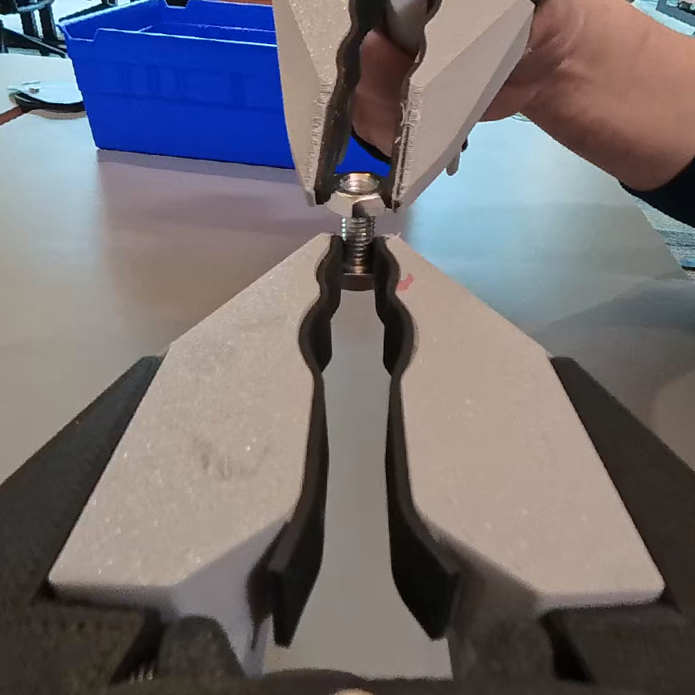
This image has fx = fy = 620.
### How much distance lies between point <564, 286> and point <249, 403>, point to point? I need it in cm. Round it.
It comes to 35 centimeters.

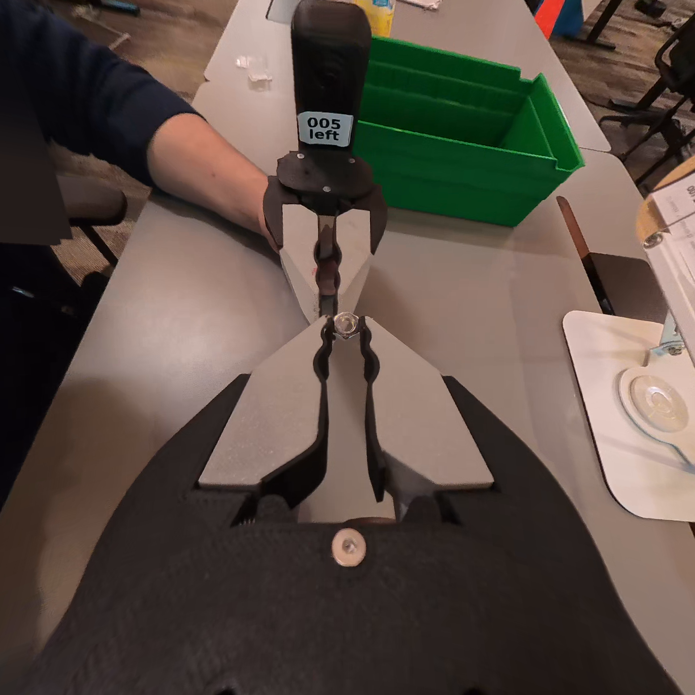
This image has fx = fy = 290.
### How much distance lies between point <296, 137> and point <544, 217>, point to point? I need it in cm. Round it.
It comes to 40 centimeters.

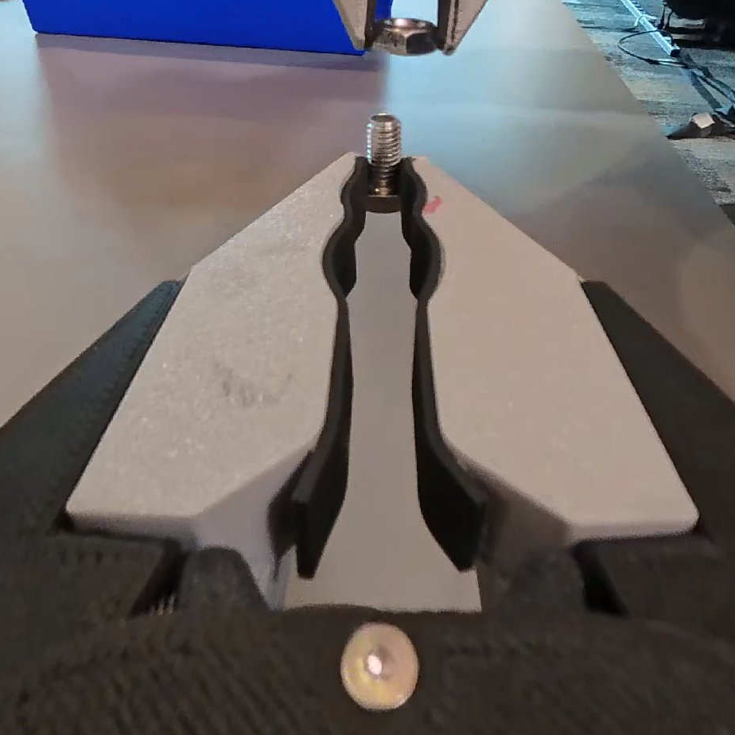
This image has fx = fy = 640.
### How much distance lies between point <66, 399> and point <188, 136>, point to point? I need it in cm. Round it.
It comes to 33 centimeters.

